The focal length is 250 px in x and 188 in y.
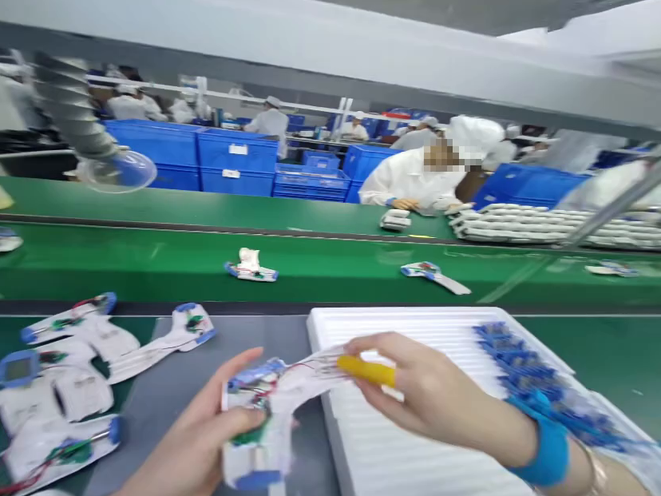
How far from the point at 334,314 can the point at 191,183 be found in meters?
2.063

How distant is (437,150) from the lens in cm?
117.0

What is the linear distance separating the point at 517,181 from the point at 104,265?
3347 millimetres

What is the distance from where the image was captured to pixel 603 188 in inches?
63.52

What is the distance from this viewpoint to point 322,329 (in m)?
0.406

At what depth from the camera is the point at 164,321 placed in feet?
1.220

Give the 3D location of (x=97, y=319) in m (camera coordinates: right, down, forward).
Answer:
(-0.367, 0.150, 0.340)

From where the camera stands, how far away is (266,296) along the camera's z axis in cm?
57.7

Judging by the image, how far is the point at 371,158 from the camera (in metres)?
2.020

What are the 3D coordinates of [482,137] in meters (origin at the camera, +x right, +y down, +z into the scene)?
(0.522, -0.519, 0.952)

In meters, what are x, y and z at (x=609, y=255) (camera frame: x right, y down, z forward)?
(1.056, 0.037, 1.132)

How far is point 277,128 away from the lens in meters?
3.179

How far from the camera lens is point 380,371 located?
8.14 inches

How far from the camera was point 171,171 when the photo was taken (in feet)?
5.913
